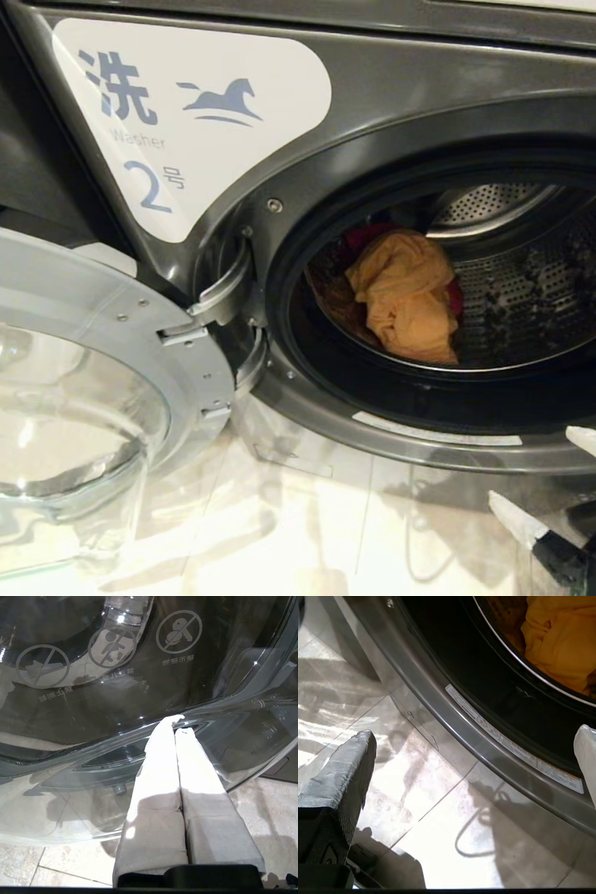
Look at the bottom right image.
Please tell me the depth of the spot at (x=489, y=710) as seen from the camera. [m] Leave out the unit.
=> 0.381
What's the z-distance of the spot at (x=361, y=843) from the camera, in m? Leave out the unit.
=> 0.676
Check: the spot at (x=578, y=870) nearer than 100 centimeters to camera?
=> yep
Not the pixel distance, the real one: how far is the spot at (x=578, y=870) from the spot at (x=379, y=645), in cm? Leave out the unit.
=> 61.7
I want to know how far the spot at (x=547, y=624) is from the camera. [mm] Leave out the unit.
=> 503
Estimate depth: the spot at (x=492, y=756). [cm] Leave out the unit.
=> 39.0
